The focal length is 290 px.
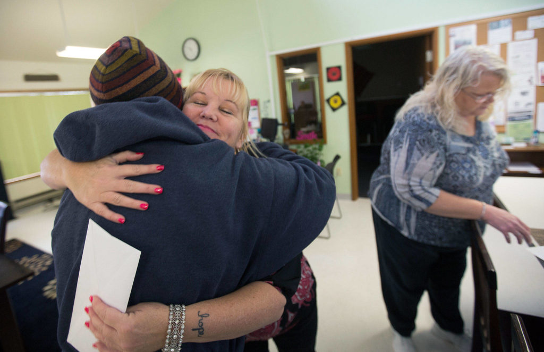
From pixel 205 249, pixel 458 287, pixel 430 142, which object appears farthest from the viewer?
pixel 458 287

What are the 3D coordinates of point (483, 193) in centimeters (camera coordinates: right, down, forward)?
(97, 8, 132)

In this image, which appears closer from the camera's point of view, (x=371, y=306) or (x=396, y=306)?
(x=396, y=306)

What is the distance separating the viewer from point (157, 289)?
0.58 meters

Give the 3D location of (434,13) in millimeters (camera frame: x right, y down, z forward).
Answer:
(2007, -2007, 3535)

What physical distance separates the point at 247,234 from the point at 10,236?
5.50 meters

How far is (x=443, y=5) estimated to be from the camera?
3482mm

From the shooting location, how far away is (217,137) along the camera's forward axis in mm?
826

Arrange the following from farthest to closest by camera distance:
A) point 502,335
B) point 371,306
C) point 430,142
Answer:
point 371,306, point 430,142, point 502,335

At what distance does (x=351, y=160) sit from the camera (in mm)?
4395

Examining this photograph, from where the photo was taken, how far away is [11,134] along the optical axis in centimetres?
539

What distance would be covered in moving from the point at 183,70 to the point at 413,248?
17.5ft

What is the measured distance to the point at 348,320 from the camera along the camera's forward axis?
2.02m

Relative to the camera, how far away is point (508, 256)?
107cm

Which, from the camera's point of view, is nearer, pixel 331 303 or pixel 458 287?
pixel 458 287

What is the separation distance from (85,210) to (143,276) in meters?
0.20

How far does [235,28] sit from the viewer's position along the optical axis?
4.82 metres

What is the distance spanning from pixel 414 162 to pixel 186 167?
106 cm

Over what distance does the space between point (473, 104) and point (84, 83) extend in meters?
7.32

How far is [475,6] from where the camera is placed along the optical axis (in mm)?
3354

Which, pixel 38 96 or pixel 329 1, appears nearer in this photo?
pixel 329 1

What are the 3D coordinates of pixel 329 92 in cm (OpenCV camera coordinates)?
(86, -125, 433)

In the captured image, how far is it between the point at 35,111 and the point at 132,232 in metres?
6.88
